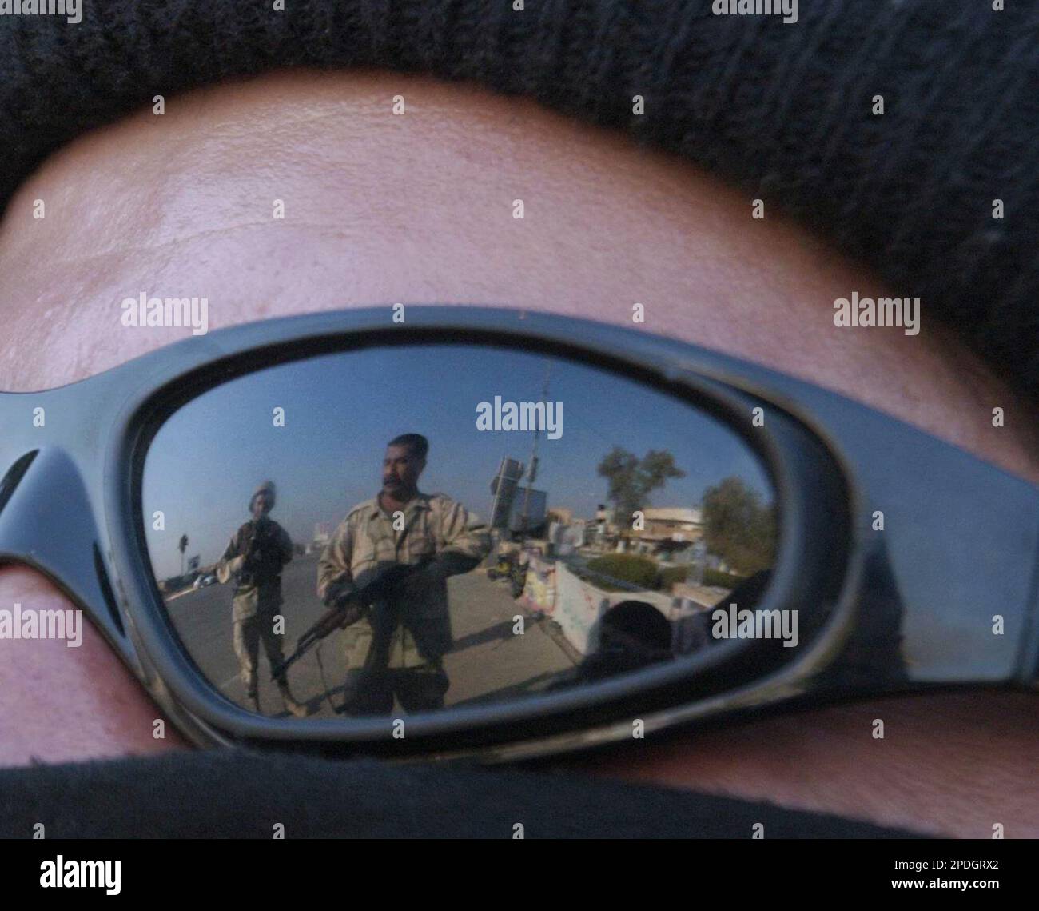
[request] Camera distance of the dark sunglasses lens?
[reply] Approx. 13.8 centimeters.
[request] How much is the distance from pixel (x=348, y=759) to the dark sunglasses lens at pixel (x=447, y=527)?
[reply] Approx. 2.3 centimeters.
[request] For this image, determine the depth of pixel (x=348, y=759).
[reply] Approx. 13.8 centimeters.
